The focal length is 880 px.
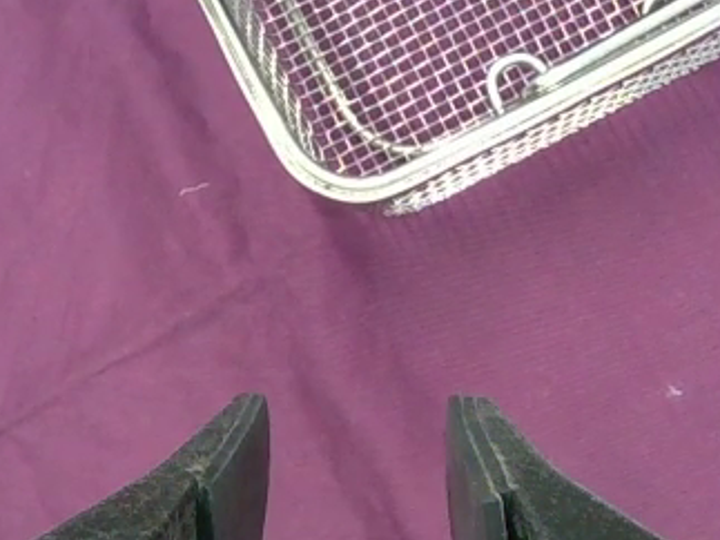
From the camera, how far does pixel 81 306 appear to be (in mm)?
312

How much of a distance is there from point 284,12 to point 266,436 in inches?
8.17

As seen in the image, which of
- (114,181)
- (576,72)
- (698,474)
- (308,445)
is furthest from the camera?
(114,181)

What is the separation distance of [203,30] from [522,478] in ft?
0.825

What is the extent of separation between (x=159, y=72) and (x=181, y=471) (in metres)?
0.235

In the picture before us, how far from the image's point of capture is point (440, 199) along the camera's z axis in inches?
11.34

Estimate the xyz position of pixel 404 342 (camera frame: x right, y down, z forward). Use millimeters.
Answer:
(15, 24, 291)

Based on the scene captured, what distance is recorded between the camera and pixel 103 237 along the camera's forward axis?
31.3 centimetres

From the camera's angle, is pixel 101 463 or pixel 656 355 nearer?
pixel 656 355

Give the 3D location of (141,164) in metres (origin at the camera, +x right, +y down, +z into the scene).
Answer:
(-0.077, -0.037, 0.314)

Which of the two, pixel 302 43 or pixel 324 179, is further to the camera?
pixel 302 43

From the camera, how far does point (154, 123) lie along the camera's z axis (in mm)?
315

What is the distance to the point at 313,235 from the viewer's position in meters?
0.300

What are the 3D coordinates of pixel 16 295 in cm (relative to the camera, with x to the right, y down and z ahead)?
(-12.2, 0.9, 31.6)

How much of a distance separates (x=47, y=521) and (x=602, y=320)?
0.201m

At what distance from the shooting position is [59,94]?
323 mm

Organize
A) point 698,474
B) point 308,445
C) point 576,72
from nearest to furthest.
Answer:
point 576,72 → point 698,474 → point 308,445

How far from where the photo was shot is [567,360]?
0.924 ft

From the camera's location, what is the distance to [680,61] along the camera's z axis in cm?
26.1

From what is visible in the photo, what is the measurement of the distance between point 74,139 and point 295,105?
84mm

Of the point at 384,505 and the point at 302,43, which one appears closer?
the point at 384,505

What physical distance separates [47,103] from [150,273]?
0.244 feet

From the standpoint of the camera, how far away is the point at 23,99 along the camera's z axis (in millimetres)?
325
